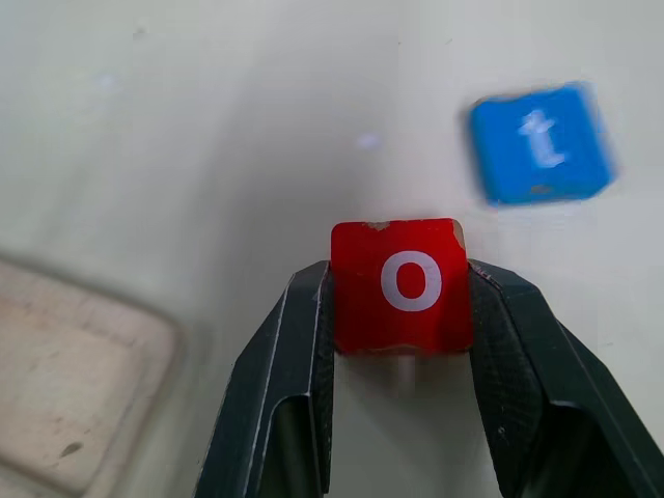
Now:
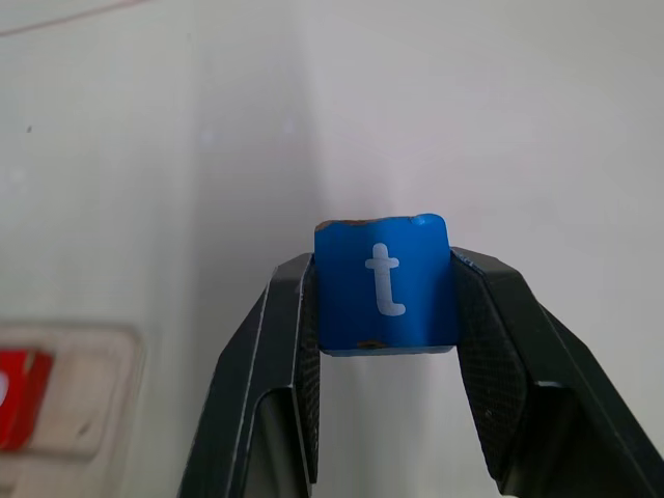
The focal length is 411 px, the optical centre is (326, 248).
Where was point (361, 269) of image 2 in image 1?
moved
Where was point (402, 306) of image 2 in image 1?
moved
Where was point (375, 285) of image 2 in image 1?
moved
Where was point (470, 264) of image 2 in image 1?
on the gripper
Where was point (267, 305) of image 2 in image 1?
on the gripper
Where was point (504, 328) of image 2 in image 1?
on the gripper
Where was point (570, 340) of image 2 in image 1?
on the gripper
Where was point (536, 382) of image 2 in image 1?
on the gripper
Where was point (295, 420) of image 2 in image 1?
on the gripper
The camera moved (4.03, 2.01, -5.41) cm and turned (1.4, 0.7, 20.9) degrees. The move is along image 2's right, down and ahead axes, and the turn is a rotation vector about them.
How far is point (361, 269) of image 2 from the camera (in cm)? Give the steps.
Match in image 1: it moved, so can't triangulate
Depth by eye ≈ 9.6 cm
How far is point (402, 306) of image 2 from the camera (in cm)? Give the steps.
Match in image 1: it moved, so can't triangulate
Depth by eye ≈ 9.2 cm
